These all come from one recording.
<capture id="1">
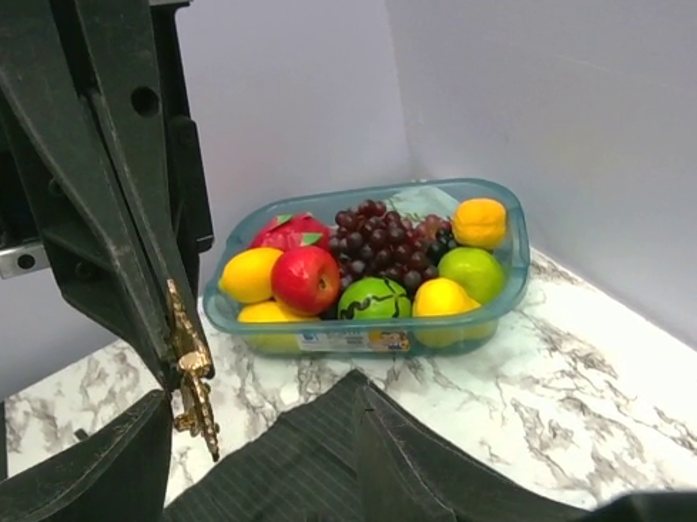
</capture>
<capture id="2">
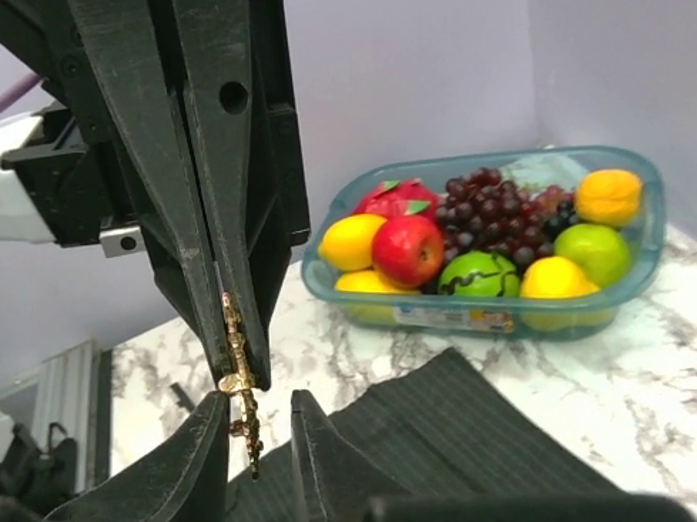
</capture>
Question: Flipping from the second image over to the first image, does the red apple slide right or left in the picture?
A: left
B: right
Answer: A

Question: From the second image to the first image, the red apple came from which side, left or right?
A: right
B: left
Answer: A

